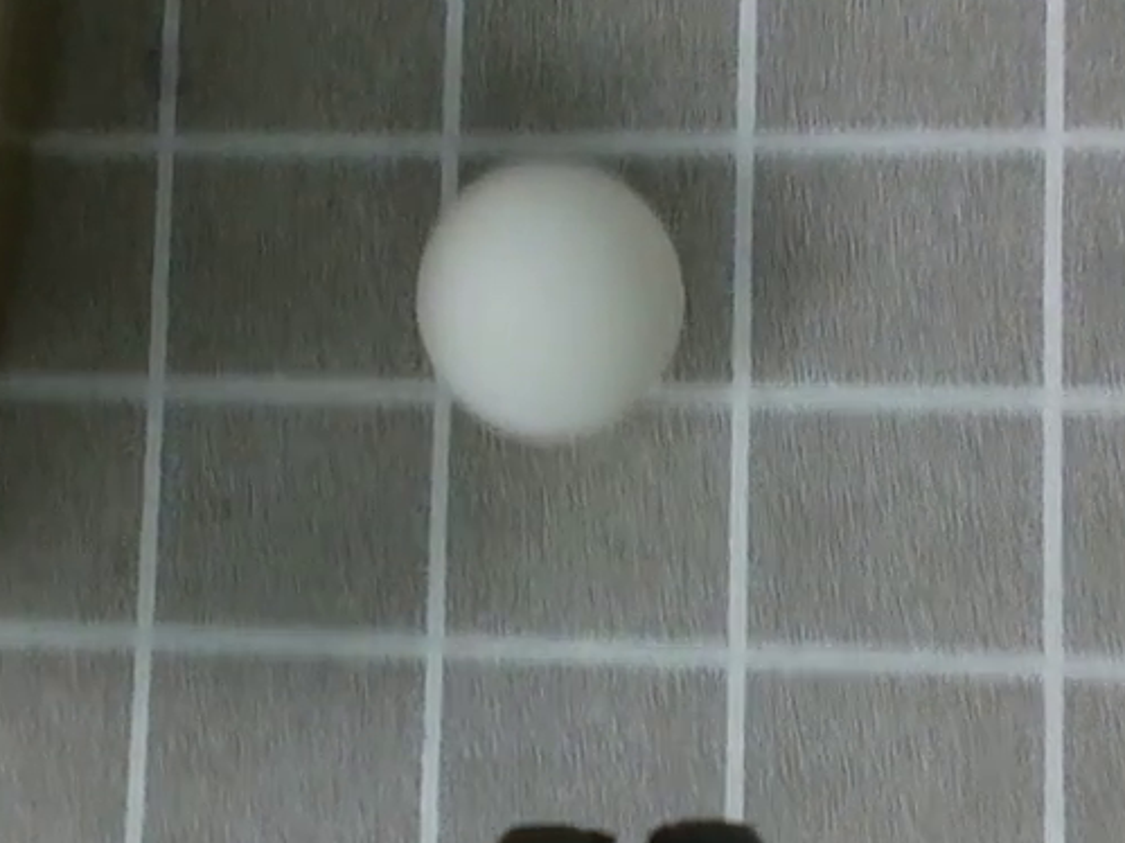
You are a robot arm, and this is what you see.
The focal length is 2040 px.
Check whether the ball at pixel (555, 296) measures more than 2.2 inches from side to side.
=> No.
